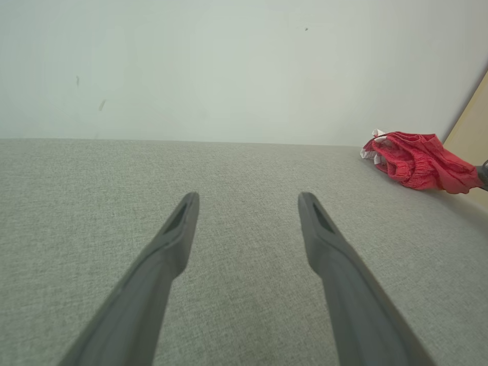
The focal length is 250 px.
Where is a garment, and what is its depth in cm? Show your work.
Position in the image: (409, 156)
Opposite edges: (419, 189), (425, 135)
Apparent size = √((425 − 419)² + (189 − 135)²) = 54 px
Physical size ≈ 8.2 cm
Distance = focal length × physical size / apparent size = 250 × 8.2 / 54 = 38.0 cm
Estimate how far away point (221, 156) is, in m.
0.321
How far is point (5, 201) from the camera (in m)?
0.172
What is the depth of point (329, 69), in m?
0.587
